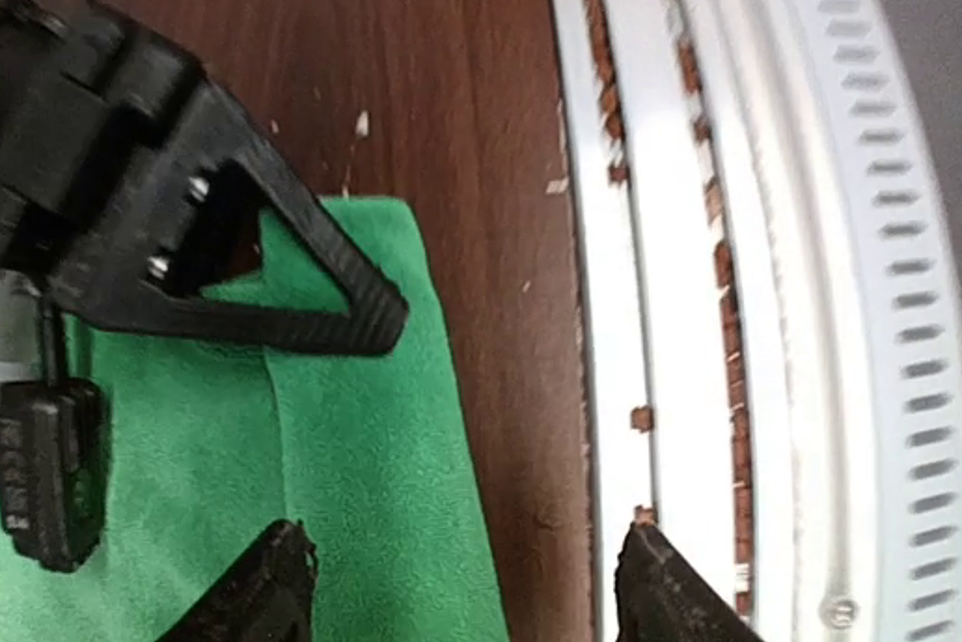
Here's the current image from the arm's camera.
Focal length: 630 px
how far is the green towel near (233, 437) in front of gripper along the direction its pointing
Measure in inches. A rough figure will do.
3 inches
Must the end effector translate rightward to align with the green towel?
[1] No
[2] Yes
[1]
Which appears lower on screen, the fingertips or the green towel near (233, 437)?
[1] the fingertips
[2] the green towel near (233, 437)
[1]
